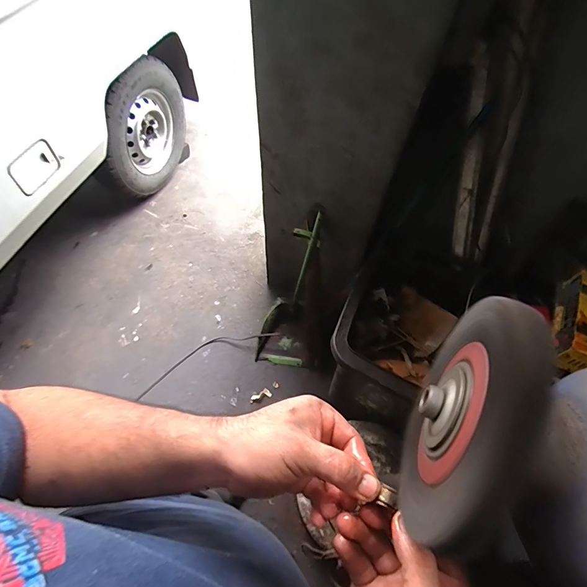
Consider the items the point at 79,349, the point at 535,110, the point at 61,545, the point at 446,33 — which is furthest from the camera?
the point at 79,349

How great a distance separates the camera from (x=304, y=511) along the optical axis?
109.0 centimetres

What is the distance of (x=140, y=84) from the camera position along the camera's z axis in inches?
74.95

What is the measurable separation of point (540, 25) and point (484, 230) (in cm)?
48.8

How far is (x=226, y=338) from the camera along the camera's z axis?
1.630m

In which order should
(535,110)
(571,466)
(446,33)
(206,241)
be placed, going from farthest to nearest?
1. (206,241)
2. (535,110)
3. (446,33)
4. (571,466)

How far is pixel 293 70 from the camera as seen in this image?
32.11 inches

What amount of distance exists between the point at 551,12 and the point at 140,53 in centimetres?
163.2

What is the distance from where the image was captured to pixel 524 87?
0.745 meters

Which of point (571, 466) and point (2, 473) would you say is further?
point (2, 473)

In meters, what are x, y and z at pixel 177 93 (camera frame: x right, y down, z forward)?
(-0.713, -1.226, 2.223)

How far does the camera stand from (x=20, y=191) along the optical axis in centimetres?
136.6

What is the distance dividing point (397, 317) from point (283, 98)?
0.754 metres

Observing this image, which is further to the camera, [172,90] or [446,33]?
[172,90]

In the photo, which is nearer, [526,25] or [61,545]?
[61,545]

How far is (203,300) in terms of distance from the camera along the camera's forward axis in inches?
70.27

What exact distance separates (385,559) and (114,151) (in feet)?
6.591

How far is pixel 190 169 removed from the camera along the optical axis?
2480 millimetres

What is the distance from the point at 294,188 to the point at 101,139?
3.416 ft

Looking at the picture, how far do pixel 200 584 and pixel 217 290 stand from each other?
5.282 ft

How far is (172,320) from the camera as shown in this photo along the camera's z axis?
5.628ft

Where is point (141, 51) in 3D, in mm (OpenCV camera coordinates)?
(-692, -1098, 1649)

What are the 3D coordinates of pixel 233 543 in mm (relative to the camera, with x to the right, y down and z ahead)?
(-53, 220, 319)
